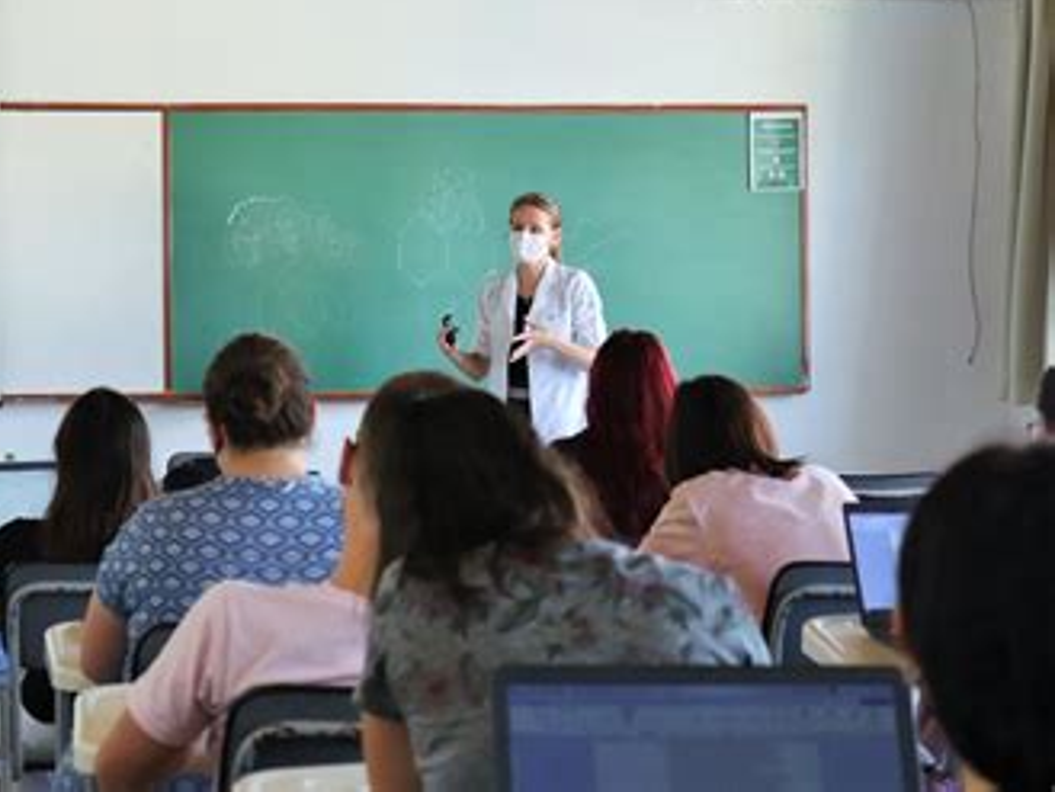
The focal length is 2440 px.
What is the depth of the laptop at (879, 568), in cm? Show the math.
Opposite edges: (909, 495), (880, 640)
Actual size ≈ 24.3 cm
Size in the image = √((909 - 880)² + (640 - 495)²) = 148 px
Depth = focal length · actual size / size in the image = 2440 · 24.3 / 148 = 400.6 cm
